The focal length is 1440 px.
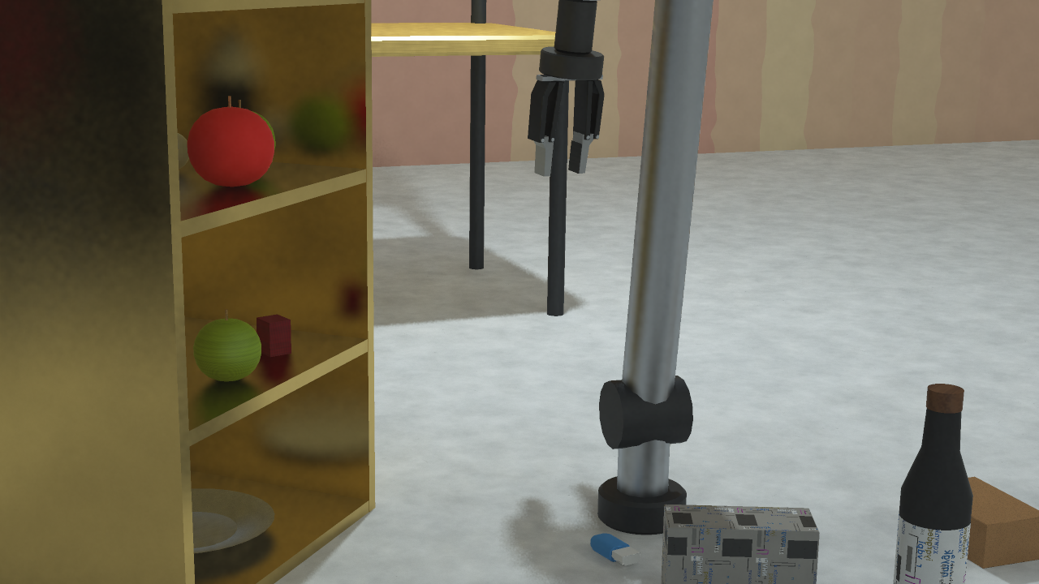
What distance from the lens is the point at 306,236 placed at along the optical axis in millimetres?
1498

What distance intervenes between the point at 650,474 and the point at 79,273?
619 millimetres

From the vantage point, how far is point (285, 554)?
1.40 meters

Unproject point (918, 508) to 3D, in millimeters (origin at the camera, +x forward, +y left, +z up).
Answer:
(1222, -339, -184)

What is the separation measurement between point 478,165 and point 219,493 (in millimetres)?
1278

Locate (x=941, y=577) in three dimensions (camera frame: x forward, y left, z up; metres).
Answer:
(1.227, -0.360, -0.243)

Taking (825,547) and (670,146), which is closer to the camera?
(670,146)

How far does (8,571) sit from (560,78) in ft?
2.62

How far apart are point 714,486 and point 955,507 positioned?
0.45 meters

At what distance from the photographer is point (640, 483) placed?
1495mm

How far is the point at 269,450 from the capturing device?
157.1 cm

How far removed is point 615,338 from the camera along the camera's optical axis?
2253 millimetres

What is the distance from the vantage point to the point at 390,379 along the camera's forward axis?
2.02 metres

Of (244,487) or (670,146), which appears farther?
(244,487)

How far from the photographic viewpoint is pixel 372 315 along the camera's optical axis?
4.921 ft

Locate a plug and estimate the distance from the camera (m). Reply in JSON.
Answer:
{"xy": [614, 549], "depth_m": 1.419}

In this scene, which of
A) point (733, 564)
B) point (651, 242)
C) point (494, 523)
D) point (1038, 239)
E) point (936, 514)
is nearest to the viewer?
point (936, 514)

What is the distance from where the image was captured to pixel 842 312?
8.010 ft

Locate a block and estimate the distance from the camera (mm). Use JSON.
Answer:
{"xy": [274, 335], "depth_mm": 1423}
